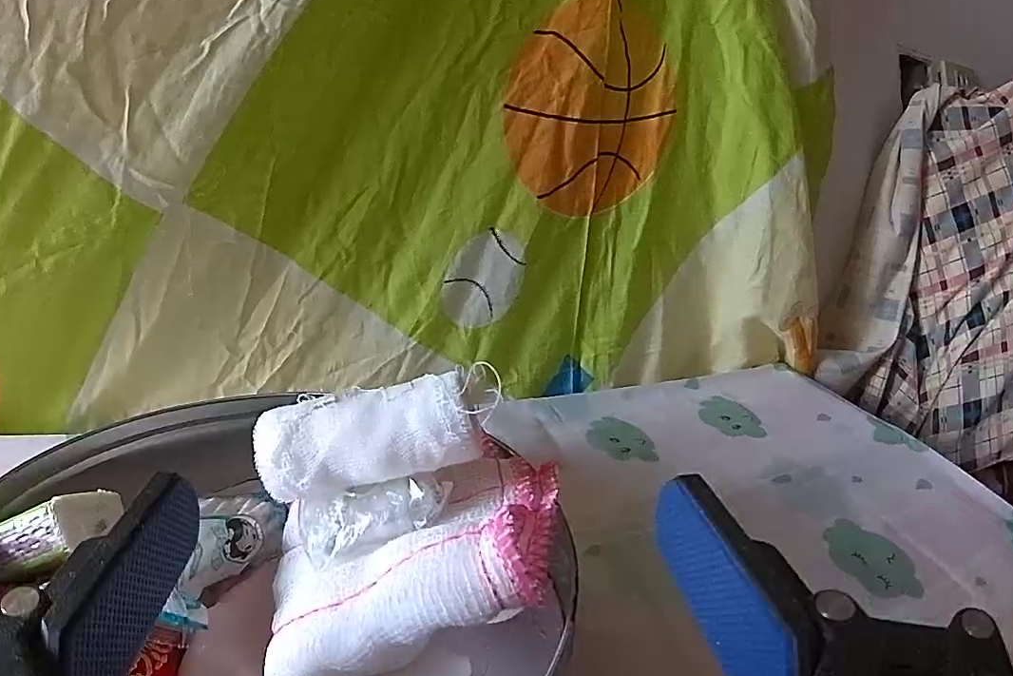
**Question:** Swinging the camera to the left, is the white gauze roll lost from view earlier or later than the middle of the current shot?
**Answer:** later

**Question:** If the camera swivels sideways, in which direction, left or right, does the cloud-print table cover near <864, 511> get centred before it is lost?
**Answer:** right

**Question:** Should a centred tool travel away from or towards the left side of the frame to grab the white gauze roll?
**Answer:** towards

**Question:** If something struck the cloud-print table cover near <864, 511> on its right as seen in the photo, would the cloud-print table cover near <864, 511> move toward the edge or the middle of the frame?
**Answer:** the middle

